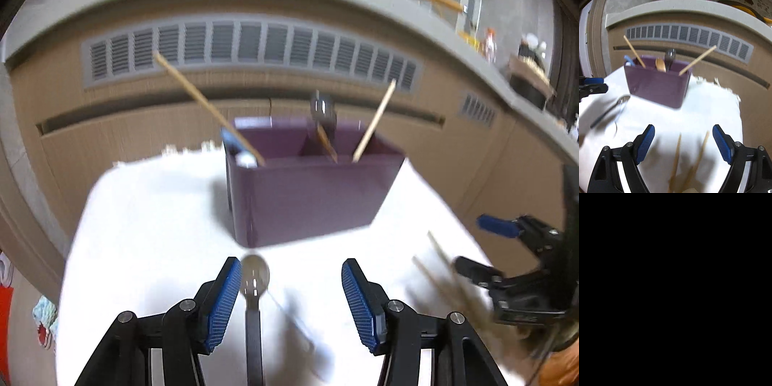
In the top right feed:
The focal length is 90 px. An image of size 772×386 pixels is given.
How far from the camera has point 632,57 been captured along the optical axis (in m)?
0.429

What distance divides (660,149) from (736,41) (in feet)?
1.276

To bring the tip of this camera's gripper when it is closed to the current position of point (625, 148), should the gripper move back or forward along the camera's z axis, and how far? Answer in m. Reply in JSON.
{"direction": "back", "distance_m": 0.063}

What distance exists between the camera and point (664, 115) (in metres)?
0.231

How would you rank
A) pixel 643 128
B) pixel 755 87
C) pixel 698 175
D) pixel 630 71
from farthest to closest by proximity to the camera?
1. pixel 755 87
2. pixel 630 71
3. pixel 643 128
4. pixel 698 175

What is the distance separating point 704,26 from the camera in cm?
23.6

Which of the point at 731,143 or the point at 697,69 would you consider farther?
the point at 697,69

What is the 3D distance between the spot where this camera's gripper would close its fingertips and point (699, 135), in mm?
93

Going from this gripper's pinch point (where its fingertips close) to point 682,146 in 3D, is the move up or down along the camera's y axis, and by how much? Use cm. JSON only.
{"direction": "down", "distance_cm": 6.3}

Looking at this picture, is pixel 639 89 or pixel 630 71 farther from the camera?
pixel 639 89

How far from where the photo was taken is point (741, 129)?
20.5cm

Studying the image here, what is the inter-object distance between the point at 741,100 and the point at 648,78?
38.7 cm

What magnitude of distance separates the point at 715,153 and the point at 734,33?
1.196 ft

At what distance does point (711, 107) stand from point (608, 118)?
0.308 meters

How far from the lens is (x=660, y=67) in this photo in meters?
0.233

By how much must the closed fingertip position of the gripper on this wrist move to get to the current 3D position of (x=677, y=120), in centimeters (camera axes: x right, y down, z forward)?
(-0.9, 1.7, 9.7)

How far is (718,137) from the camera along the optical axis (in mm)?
85

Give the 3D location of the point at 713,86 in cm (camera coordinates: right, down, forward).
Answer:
(14.8, -4.0, 33.8)

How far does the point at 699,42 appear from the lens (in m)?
0.279

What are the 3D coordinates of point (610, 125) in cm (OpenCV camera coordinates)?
(-17.3, 7.2, 18.5)

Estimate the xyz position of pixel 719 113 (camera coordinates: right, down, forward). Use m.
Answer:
(0.131, 0.051, 0.249)

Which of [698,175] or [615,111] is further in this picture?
[615,111]

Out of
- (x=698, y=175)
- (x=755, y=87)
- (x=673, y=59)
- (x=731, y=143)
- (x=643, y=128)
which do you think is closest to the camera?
(x=731, y=143)

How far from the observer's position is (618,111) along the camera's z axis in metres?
0.222

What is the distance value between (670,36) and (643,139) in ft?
1.168

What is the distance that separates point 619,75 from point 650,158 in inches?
14.71

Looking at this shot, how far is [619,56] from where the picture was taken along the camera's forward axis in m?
0.459
